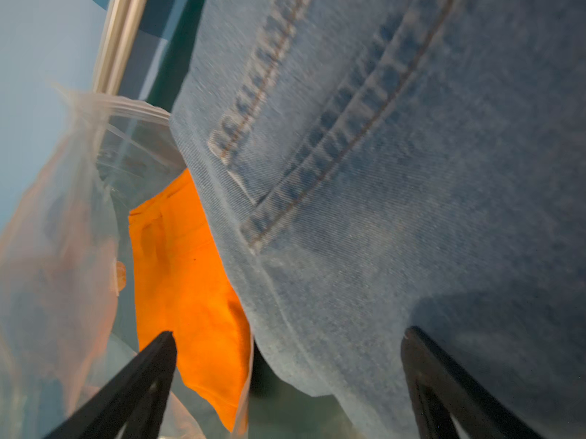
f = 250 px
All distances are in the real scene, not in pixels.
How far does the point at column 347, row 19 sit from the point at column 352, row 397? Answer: Roughly 14.7 cm.
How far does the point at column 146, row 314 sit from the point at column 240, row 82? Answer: Roughly 41.7 cm.
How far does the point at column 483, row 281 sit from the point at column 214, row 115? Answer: Roughly 14.9 cm.
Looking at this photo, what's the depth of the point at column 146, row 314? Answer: Roughly 40.7 cm.
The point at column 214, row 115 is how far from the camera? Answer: Roughly 14.7 cm.
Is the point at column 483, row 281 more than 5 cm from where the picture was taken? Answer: Yep.
